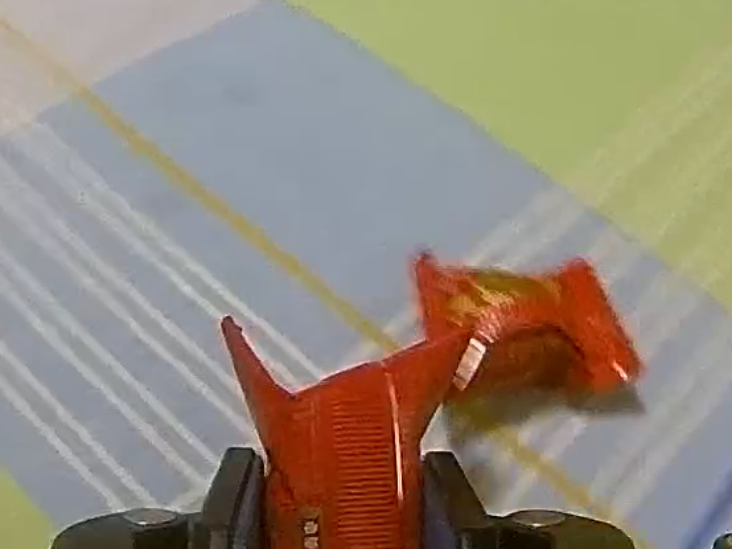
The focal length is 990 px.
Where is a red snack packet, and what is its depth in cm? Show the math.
Pixel: (542, 328)
Opposite edges: (526, 274), (527, 388)
Size in pixels = sqrt((527 - 526)^2 + (388 - 274)^2) = 114 px
True size: about 2.2 cm
Distance = focal length * true size / size in pixels = 990 * 2.2 / 114 = 19.1 cm
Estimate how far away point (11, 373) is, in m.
0.18
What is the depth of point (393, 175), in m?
0.23
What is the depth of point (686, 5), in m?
0.30
